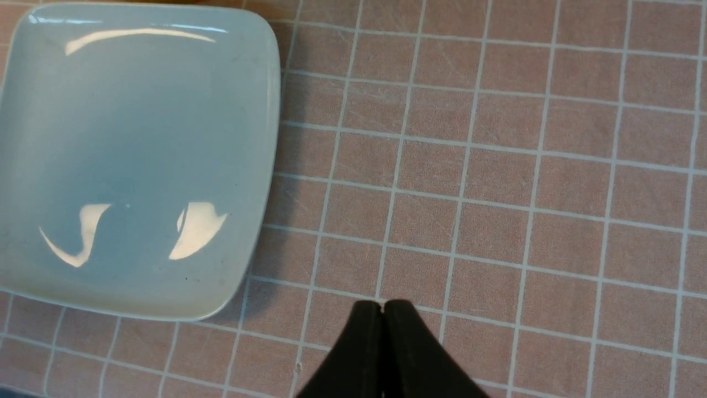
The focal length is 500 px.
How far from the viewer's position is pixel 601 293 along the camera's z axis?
32.4cm

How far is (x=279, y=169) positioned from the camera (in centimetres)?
37.4

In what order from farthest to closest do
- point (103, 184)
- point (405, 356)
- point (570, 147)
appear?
point (103, 184) → point (570, 147) → point (405, 356)

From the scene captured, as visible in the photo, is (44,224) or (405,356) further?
(44,224)

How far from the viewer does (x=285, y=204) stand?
368 mm

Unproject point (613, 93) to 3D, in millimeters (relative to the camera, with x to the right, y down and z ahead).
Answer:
(169, -78, 343)

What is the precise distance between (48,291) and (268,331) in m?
0.172

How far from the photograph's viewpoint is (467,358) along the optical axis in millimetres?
330

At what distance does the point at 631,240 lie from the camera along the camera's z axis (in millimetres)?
326

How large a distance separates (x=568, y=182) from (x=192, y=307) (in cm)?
27.5

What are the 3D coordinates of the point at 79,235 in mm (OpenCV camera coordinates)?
(-219, 21, 388)

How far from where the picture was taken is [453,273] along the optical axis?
34.0cm

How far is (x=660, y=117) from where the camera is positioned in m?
0.335

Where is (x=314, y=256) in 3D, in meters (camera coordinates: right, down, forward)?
(-0.036, 0.035, 0.358)

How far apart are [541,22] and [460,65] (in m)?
0.063

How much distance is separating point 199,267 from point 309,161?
112 mm

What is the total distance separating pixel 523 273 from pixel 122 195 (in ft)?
0.987

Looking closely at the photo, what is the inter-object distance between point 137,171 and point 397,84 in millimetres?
209

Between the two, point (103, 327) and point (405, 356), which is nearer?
point (405, 356)

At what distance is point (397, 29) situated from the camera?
0.376m

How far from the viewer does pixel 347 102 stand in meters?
0.373

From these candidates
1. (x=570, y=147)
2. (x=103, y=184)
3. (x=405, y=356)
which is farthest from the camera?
(x=103, y=184)

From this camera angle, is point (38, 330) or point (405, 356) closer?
point (405, 356)
